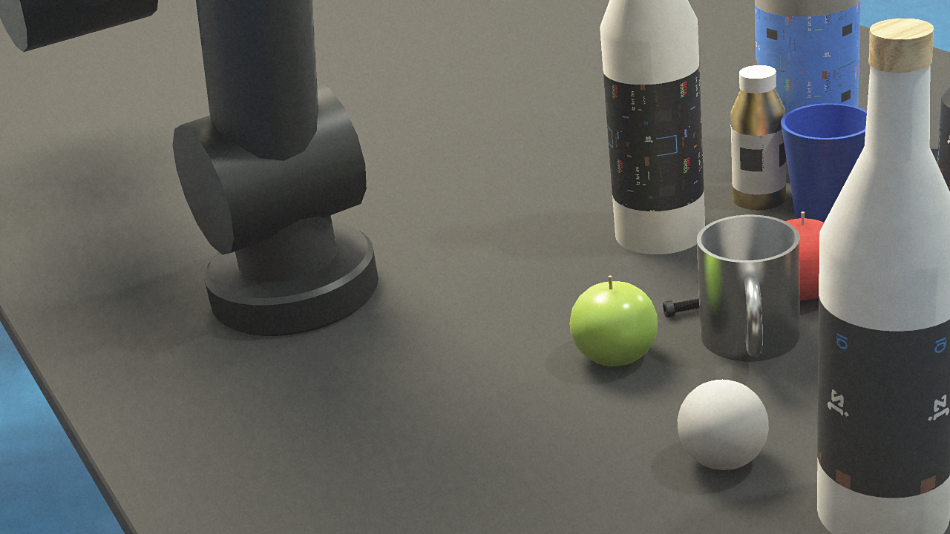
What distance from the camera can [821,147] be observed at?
1.069 m

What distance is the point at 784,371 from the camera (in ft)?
3.069

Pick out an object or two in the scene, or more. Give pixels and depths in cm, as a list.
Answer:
- ball (723, 424): 81.5 cm
- cup (821, 156): 107.4 cm

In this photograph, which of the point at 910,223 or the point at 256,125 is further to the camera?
the point at 256,125

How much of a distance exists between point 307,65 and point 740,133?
37.7 cm

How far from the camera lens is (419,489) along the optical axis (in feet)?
2.844

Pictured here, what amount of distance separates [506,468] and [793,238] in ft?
0.869

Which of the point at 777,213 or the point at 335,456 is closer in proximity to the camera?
the point at 335,456

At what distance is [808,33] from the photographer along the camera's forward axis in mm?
1116

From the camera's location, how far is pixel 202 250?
120.8 cm

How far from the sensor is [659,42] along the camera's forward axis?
1015 mm

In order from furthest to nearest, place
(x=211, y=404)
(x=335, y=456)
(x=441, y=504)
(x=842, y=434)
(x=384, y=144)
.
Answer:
(x=384, y=144)
(x=211, y=404)
(x=335, y=456)
(x=441, y=504)
(x=842, y=434)

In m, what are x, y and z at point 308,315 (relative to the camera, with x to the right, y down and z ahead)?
(-0.131, 0.038, 1.049)

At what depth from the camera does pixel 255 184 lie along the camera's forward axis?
3.286 feet

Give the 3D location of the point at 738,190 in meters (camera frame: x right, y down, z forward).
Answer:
(0.227, -0.066, 1.155)

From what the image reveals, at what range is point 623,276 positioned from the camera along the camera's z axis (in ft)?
3.540

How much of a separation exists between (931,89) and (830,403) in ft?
2.271

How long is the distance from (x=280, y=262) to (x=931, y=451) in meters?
0.528
